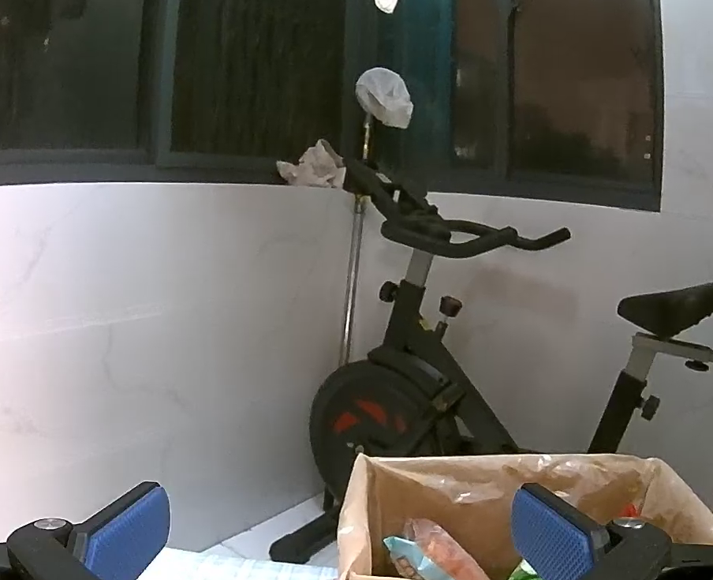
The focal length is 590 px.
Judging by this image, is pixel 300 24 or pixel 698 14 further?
pixel 300 24

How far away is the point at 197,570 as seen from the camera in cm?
66.4

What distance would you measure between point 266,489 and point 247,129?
3.447 feet

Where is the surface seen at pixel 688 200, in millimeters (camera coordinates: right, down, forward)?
(804, -233, 1258)

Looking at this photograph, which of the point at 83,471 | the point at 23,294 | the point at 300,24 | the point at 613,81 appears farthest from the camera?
the point at 300,24

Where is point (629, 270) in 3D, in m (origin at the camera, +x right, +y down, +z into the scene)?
(0.685, -0.060, 1.367)

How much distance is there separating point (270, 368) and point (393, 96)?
36.06 inches

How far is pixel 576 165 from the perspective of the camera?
152.1 cm

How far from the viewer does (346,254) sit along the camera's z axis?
185.5 cm

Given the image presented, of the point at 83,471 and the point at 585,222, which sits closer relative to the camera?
the point at 83,471

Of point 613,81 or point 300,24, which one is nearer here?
point 613,81

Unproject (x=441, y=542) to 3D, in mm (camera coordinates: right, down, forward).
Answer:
(71, 205, 447)

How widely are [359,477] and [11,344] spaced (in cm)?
88.4

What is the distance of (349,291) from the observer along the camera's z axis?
1875mm

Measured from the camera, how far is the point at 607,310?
1.410 metres

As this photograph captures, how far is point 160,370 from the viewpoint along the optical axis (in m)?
1.335

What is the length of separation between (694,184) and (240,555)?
153.9 cm

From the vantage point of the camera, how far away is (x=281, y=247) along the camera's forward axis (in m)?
1.630

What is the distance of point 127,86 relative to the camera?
4.400 ft

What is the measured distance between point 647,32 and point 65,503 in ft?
6.042

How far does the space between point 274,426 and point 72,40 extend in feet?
3.887

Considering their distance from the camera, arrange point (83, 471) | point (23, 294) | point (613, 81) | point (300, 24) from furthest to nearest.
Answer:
point (300, 24), point (613, 81), point (83, 471), point (23, 294)

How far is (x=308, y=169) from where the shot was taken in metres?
1.742
